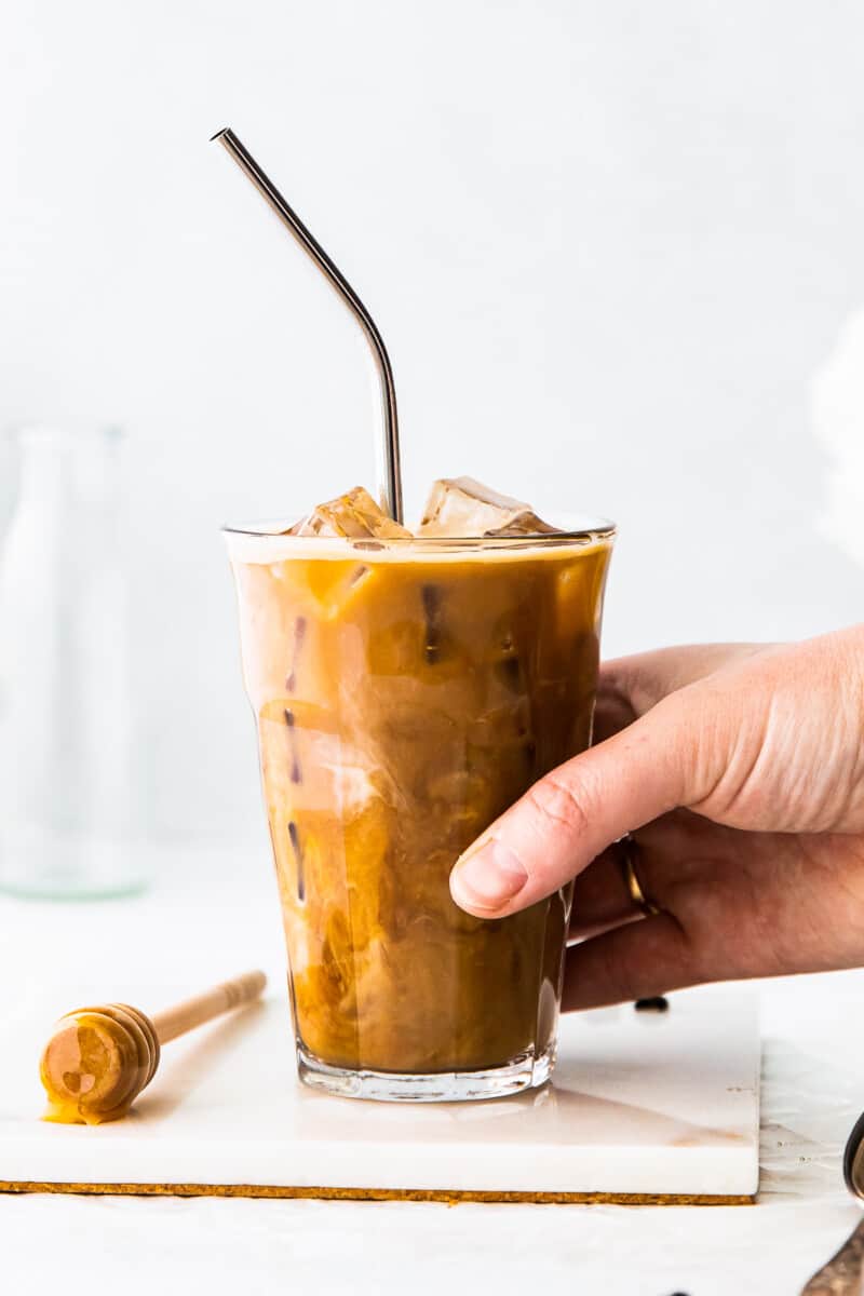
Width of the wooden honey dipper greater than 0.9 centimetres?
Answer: Yes.
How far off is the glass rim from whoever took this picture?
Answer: 52.1 centimetres.
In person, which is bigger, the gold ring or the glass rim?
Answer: The glass rim.
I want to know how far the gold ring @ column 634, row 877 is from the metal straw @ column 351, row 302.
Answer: 18.0 centimetres.
